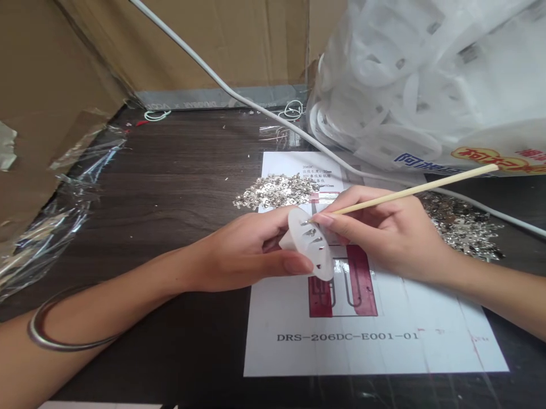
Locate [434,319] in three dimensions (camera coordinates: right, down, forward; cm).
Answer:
(14.2, 13.5, 14.2)

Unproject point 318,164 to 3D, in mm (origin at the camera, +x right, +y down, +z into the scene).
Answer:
(61, -71, 231)

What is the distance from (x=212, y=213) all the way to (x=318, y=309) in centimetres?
16.5

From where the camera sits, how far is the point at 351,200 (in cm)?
13.1

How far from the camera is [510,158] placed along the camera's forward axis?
10.6 cm

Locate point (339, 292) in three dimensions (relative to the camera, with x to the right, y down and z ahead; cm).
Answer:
(6.2, 10.9, 16.1)

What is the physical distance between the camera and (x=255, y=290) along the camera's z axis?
17.2 cm

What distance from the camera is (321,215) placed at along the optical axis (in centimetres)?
13.8

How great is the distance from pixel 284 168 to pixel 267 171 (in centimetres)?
2.3

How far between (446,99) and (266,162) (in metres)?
0.18

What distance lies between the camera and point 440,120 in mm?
107

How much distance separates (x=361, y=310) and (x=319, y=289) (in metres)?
0.04

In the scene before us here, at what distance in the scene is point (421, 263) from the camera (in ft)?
0.36

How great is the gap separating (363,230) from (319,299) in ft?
0.33

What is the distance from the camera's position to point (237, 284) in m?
0.13

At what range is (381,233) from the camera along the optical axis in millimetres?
118

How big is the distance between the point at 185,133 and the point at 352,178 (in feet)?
0.83

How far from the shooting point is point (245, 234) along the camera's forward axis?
5.17 inches
